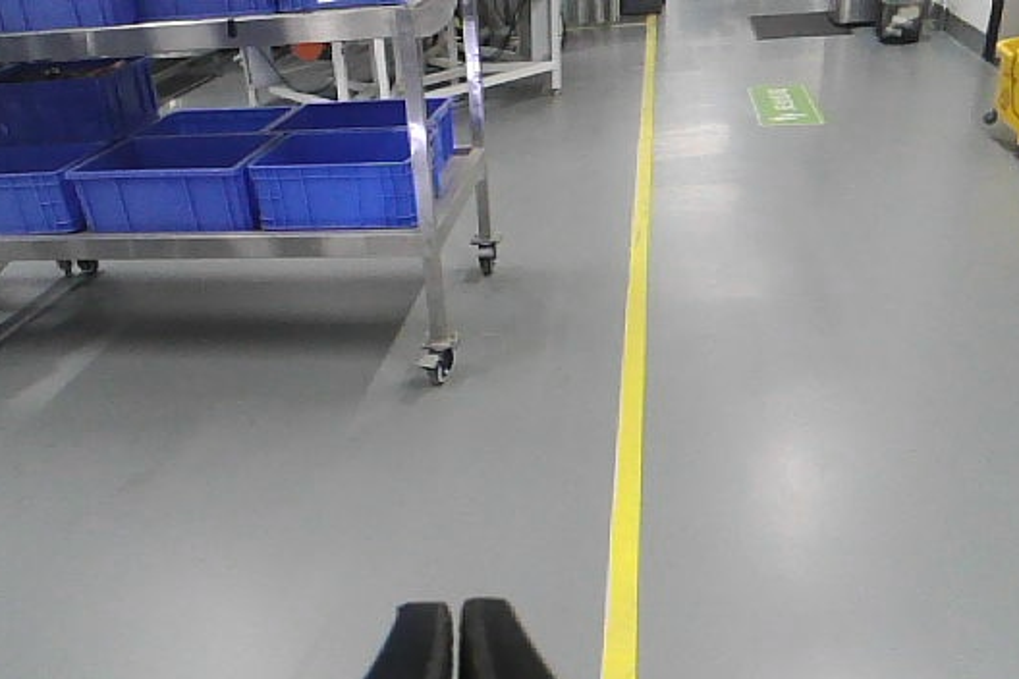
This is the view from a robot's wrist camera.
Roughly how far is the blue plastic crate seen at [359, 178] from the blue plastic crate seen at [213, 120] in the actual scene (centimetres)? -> roughly 81.2 centimetres
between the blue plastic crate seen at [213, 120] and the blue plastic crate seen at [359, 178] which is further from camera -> The blue plastic crate seen at [213, 120] is further.
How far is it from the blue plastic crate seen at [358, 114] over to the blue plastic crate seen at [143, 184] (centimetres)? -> Just about 66.1 centimetres.
